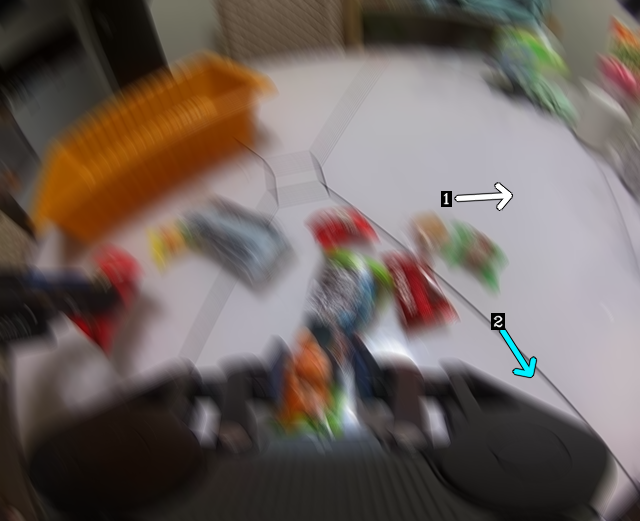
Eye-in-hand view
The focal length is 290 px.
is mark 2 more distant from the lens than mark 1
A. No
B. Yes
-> A
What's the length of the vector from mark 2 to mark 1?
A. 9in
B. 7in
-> B
